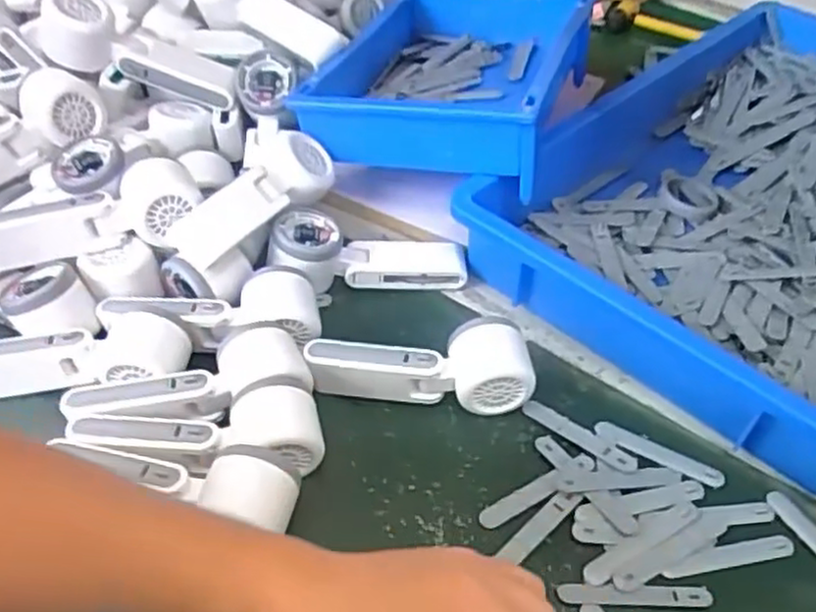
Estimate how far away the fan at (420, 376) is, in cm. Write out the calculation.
Opposite edges: (316, 390), (532, 361)
Real span ≈ 16.4 cm
Span in pixels = √((532 − 316)² + (390 − 361)²) = 218 px
Focal length ≈ 720 px
Distance = focal length × real span ÷ span in pixels = 720 × 16.4 ÷ 218 = 54.2 cm
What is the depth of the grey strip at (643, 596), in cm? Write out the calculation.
Opposite edges: (556, 595), (712, 598)
Real span ≈ 10.1 cm
Span in pixels = √((712 − 556)² + (598 − 595)²) = 156 px
Distance = focal length × real span ÷ span in pixels = 720 × 10.1 ÷ 156 = 46.6 cm
